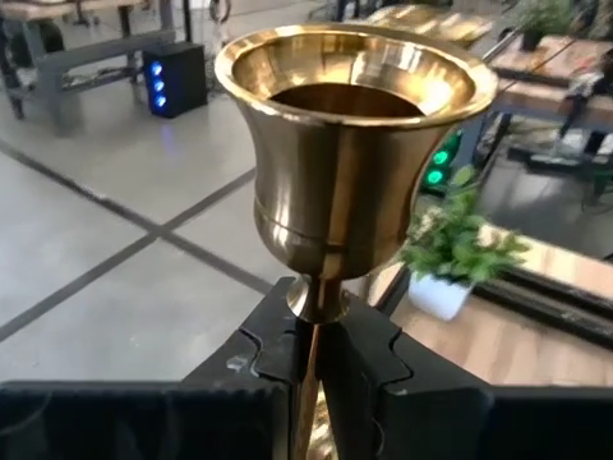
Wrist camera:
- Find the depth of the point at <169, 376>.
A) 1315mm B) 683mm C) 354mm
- A
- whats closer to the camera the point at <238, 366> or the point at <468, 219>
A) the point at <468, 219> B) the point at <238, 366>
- B
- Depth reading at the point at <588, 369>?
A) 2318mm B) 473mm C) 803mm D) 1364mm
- B
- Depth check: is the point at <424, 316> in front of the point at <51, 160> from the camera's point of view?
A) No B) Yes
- B
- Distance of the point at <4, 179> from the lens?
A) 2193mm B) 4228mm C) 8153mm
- A
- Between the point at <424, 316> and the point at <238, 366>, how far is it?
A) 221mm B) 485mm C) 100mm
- B
